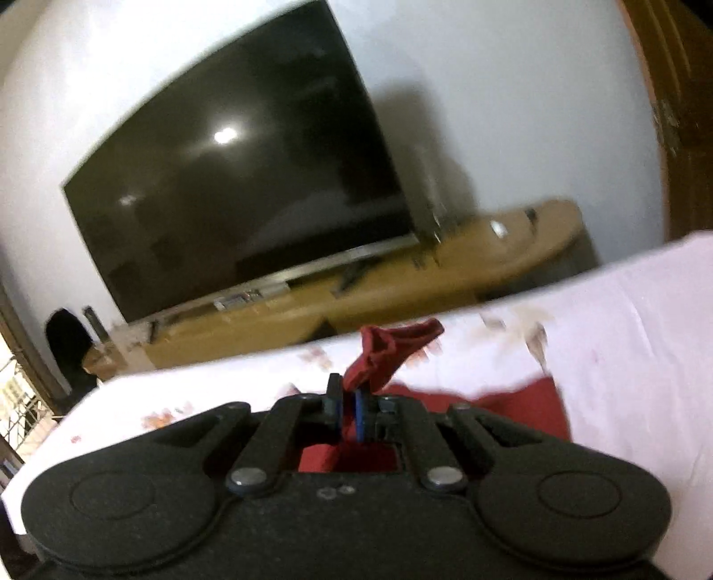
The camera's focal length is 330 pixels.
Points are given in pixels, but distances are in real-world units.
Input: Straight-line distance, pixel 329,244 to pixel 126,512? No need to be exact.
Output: 89 centimeters.
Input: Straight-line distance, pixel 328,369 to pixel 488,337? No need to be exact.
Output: 21 centimeters.
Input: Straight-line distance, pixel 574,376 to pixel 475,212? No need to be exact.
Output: 86 centimeters.
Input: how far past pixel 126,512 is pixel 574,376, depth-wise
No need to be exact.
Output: 23 centimeters.
